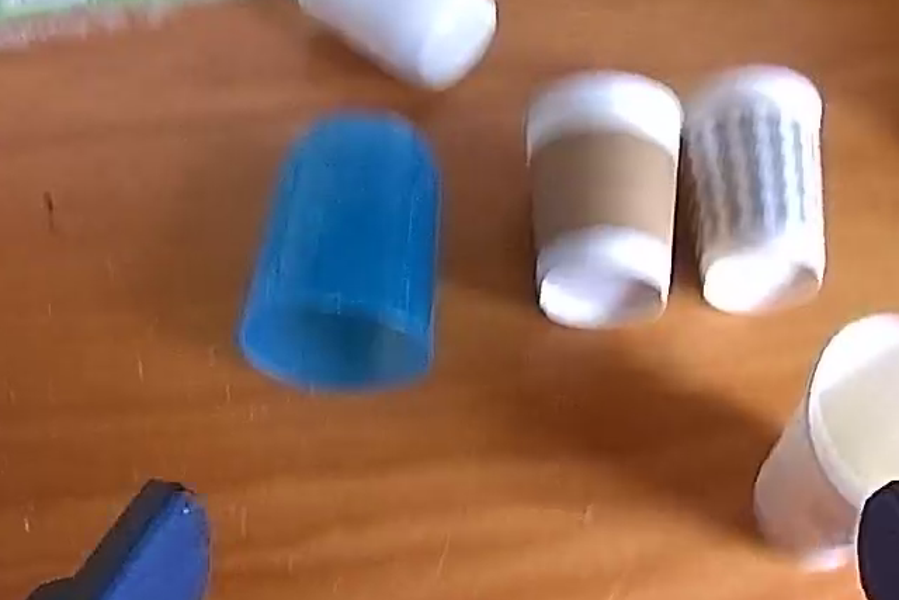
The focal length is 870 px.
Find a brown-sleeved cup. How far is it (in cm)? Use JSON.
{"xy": [604, 134], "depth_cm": 34.6}
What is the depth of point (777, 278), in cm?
35.8
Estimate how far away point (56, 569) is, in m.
0.277
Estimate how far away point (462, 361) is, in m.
0.350
